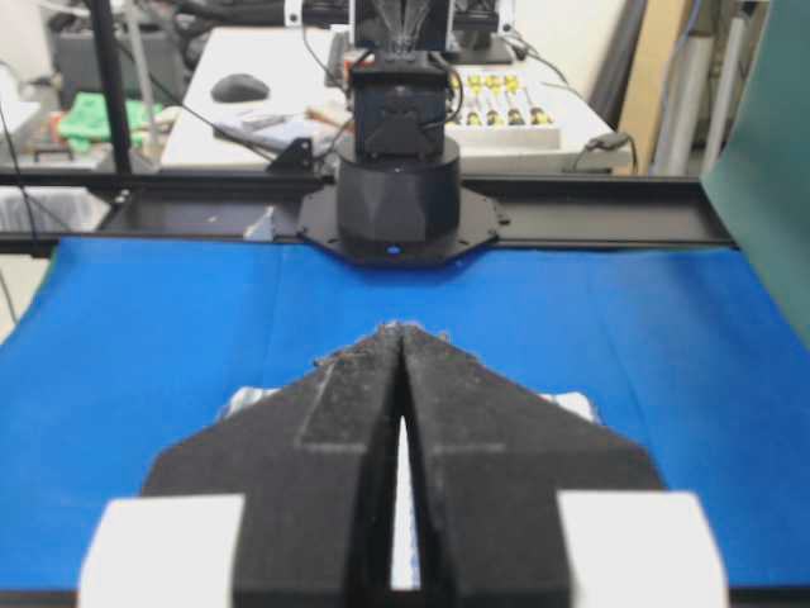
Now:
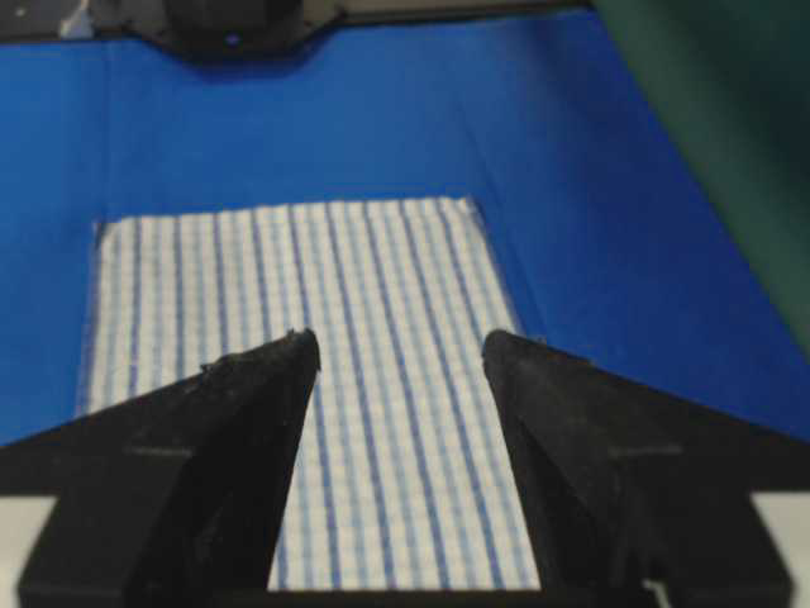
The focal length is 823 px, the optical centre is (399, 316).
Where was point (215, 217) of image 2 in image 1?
hidden
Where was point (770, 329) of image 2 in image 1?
out of view
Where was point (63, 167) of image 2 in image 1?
[228, 342]
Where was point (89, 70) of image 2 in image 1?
[264, 267]
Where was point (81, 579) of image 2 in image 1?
on the gripper
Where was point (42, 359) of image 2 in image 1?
hidden
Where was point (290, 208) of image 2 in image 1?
hidden
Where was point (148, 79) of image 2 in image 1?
[314, 277]
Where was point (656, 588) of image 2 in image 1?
on the gripper
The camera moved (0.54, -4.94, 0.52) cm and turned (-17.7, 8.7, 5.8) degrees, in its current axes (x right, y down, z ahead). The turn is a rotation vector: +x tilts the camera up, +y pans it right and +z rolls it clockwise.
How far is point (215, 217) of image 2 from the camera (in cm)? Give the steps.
In image 1: hidden, so can't triangulate
Depth by eye: about 58.5 cm
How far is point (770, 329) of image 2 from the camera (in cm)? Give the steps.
In image 1: out of view, so can't triangulate
Depth by eye: about 52.8 cm
